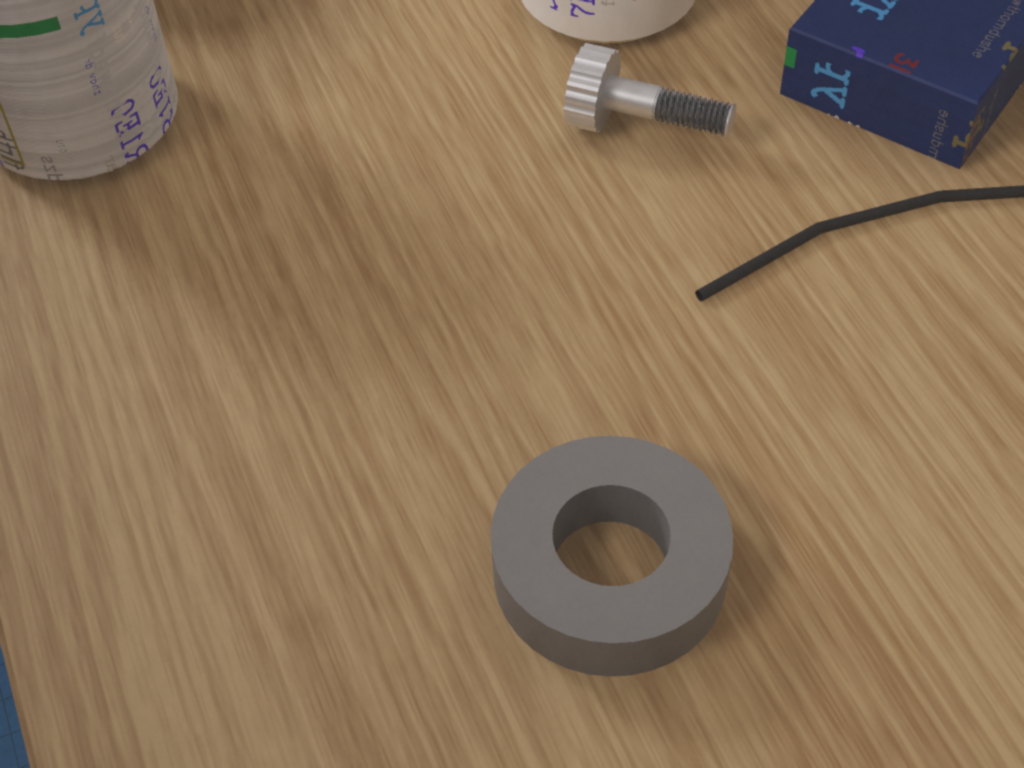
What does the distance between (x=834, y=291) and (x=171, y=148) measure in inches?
9.19

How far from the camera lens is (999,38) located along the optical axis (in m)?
0.514

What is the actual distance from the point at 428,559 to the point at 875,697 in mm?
127

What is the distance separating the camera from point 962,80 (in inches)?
19.76

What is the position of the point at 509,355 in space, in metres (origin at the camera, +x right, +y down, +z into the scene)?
(-0.001, -0.009, 0.477)

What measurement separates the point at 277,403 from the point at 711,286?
141 millimetres

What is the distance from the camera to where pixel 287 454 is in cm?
45.7

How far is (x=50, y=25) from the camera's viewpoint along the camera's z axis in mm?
471

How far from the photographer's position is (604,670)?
407 millimetres

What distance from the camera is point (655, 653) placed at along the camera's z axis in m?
0.403

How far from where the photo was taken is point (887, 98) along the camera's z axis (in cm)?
51.6

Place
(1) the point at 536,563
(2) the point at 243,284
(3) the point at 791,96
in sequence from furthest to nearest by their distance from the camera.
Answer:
1. (3) the point at 791,96
2. (2) the point at 243,284
3. (1) the point at 536,563

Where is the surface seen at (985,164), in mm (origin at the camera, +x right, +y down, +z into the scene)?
(161, -75, 521)

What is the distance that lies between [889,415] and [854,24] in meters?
0.145

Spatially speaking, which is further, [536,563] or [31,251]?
[31,251]

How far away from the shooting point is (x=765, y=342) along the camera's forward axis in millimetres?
477

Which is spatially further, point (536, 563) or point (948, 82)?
point (948, 82)

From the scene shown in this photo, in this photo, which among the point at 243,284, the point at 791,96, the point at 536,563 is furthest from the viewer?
the point at 791,96

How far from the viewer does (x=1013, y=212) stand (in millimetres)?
507

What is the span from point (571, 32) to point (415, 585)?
230 millimetres

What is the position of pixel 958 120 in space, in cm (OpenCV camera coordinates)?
(14.7, -8.7, 50.5)

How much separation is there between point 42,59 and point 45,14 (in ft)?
0.056
